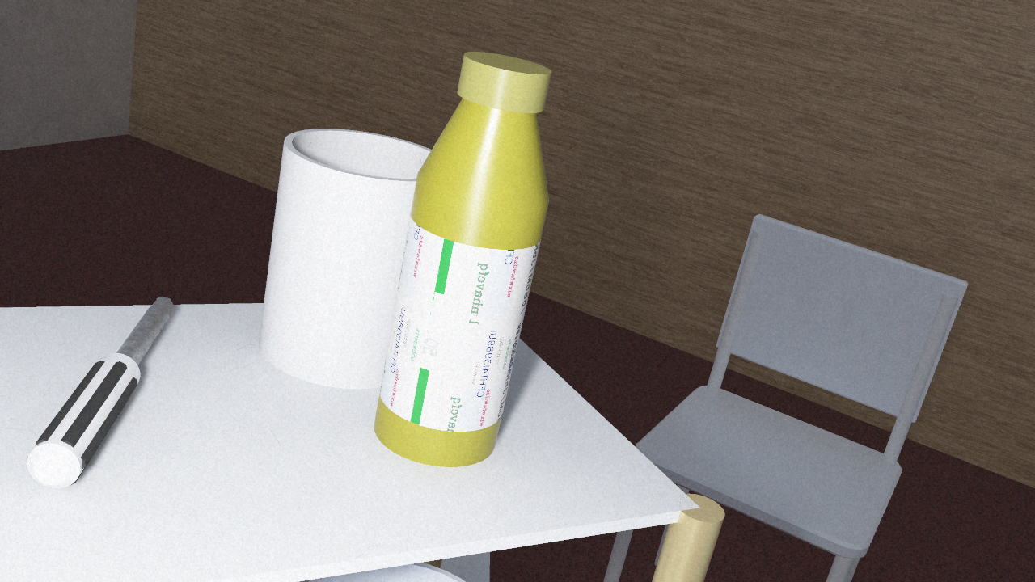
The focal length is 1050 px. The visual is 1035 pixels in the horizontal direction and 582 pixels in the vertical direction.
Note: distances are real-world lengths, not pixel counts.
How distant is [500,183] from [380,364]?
113mm

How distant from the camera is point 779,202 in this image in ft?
11.042

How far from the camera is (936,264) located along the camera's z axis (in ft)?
10.433

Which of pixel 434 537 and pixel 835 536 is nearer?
pixel 434 537

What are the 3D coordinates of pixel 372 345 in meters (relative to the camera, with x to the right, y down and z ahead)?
(-0.058, 0.022, 0.420)

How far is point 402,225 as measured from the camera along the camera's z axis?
0.404 meters

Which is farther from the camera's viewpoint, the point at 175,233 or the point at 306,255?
the point at 175,233

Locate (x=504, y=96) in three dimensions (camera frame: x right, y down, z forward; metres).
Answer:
(-0.004, -0.063, 0.342)

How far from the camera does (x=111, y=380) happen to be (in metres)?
0.361

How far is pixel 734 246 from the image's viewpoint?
3470 mm

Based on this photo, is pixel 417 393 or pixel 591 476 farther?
pixel 591 476

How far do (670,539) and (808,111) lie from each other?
3.054 meters

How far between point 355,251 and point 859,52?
3.032 metres

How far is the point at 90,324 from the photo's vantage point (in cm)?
43.1

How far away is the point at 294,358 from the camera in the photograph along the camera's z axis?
1.383ft

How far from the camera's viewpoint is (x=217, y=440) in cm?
36.9

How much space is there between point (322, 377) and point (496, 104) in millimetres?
142
